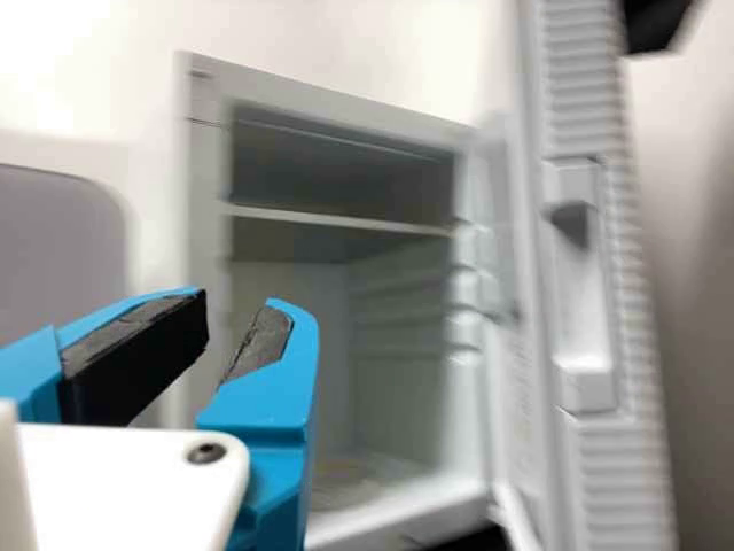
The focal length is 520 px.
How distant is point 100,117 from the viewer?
445 mm

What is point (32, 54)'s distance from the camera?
1.421 feet

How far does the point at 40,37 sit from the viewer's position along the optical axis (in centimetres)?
43.7

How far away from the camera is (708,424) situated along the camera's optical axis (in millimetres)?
429

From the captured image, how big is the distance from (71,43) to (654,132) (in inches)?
20.95

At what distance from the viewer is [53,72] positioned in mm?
437

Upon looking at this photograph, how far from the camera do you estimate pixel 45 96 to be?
432 mm

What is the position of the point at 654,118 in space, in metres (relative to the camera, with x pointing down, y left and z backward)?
(-0.148, -0.273, -0.494)

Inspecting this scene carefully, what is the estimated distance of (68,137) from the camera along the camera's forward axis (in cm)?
43.3

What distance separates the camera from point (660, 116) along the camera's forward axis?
0.491m

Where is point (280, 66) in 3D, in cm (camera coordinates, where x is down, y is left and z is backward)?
(-20.7, 8.6, -51.6)

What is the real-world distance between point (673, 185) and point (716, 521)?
0.288 meters

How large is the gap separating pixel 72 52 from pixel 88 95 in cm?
4.0
